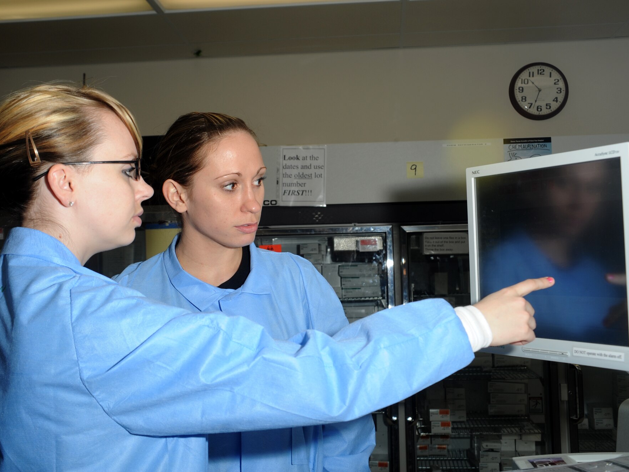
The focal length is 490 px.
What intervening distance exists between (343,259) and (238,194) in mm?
2023

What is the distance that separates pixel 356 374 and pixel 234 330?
20 centimetres

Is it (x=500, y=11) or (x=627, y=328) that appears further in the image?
(x=500, y=11)

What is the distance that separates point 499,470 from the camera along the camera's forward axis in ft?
10.5

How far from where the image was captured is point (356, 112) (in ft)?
11.5

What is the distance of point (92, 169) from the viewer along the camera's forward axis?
0.91 m

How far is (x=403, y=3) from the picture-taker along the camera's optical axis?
2.86 meters

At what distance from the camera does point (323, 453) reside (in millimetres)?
1397

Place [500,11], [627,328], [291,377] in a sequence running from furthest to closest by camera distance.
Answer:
[500,11] → [627,328] → [291,377]

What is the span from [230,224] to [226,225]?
1 centimetres

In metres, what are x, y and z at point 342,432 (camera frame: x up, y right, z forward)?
(-0.56, 0.08, 1.40)

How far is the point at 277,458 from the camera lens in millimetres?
1293

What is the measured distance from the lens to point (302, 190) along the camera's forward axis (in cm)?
327

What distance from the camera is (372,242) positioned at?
3.19 metres

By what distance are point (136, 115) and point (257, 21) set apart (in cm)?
122

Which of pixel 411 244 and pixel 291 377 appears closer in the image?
pixel 291 377

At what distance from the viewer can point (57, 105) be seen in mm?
906

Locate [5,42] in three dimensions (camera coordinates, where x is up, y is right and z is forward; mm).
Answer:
(1304, -2076, 3272)

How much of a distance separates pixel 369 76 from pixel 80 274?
9.97 feet

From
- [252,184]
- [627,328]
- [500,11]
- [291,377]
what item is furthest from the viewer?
[500,11]

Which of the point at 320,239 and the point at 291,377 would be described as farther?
the point at 320,239

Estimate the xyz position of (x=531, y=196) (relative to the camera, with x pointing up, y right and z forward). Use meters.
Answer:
(0.09, 0.49, 1.13)

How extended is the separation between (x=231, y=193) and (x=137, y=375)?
75 centimetres
